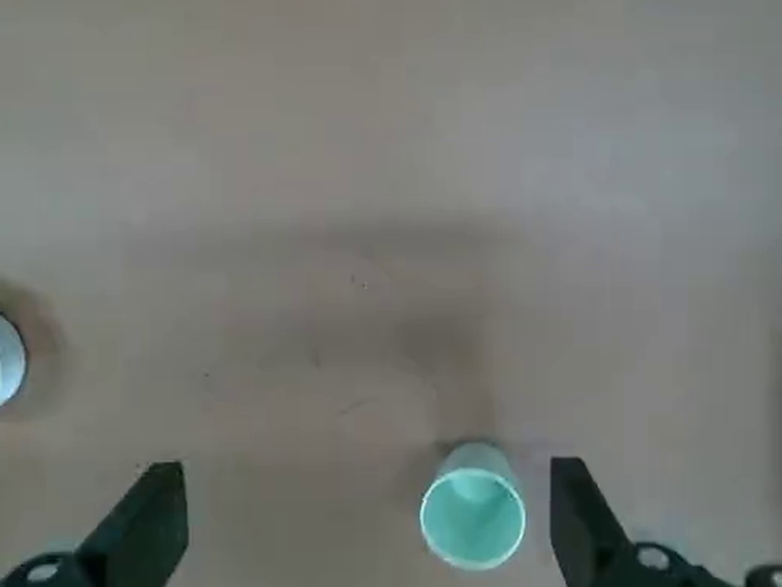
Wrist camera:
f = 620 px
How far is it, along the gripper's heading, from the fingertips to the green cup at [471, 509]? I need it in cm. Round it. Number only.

34

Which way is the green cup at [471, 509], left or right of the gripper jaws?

right

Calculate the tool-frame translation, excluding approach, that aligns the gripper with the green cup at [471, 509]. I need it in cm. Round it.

right 6, down 20

